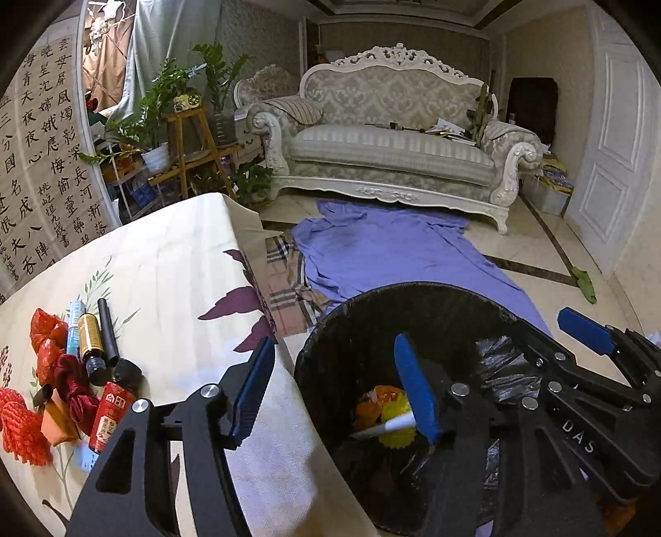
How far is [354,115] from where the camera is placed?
1.687m

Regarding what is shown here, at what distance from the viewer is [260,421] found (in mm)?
118

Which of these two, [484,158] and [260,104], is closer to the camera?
[484,158]

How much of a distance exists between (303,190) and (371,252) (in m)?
0.847

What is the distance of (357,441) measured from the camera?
0.286 metres

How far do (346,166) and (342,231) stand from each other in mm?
434

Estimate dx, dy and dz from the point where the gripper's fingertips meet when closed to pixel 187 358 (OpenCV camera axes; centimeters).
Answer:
(-9.8, 1.9, 1.3)

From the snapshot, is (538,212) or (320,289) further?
(538,212)

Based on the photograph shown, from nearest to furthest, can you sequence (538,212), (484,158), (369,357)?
(369,357) → (484,158) → (538,212)

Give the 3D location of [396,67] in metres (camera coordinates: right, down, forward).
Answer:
(0.502, -1.701, 1.472)

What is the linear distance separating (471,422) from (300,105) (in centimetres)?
197.0

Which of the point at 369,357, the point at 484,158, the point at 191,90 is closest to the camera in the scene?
the point at 369,357

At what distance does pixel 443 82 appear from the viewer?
55.60 inches

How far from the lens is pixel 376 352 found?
1.014ft

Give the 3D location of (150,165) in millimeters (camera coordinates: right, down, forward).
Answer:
(-921, -563, 927)

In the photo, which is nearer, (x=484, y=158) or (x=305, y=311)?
(x=305, y=311)

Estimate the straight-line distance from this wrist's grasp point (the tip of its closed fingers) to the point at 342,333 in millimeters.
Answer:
137

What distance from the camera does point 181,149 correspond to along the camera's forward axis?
0.962 m

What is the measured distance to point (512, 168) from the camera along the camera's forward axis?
1117 mm

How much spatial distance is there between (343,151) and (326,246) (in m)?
0.592

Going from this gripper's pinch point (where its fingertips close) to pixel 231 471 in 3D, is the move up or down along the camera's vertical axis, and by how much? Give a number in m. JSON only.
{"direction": "down", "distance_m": 0.065}

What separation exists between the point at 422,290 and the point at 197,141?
139.4 centimetres

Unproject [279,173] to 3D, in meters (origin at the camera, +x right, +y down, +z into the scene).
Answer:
(-0.364, -0.688, 1.549)

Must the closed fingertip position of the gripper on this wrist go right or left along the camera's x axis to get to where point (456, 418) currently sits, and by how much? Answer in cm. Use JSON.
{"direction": "right", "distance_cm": 3.6}

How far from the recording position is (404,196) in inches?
57.07

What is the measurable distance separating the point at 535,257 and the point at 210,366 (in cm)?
173.4

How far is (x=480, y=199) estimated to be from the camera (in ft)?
4.322
